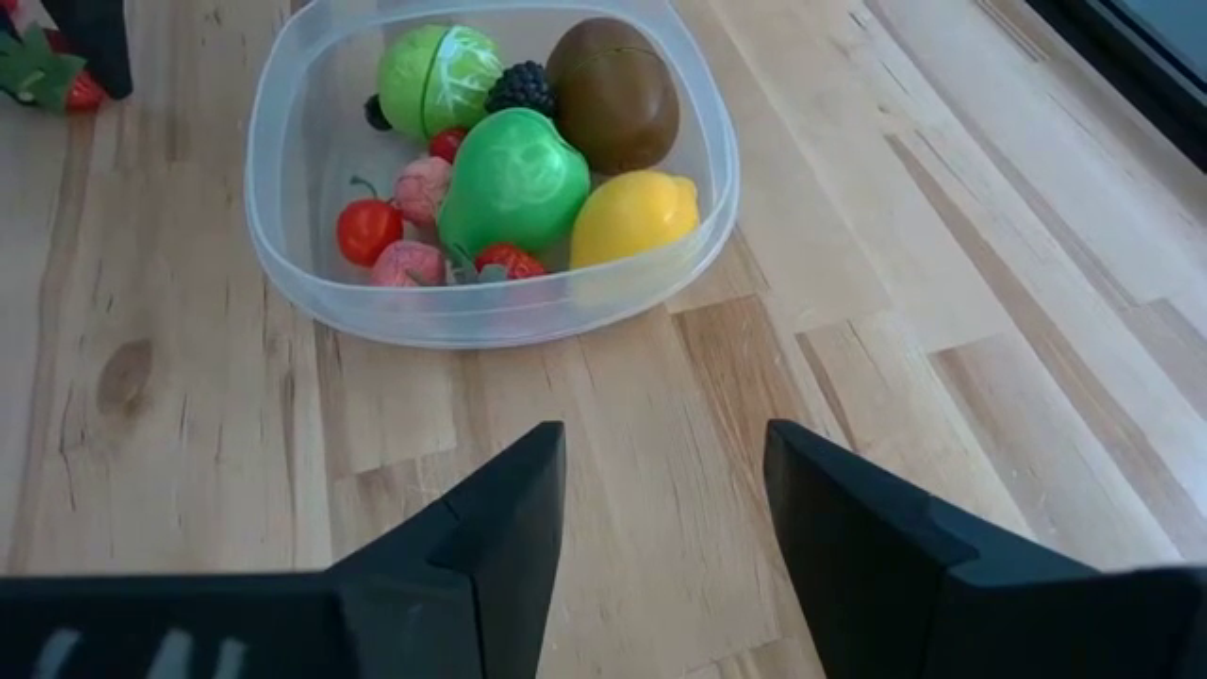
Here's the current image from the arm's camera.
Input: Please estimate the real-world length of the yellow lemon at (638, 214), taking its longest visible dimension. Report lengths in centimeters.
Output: Somewhere around 4.4 centimeters.
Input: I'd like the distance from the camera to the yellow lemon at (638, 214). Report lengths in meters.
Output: 0.207 meters.
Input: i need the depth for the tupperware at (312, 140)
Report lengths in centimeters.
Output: The camera is 27.5 centimeters from the tupperware at (312, 140).
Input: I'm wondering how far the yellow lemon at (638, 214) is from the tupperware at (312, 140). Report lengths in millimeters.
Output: Roughly 167 millimeters.
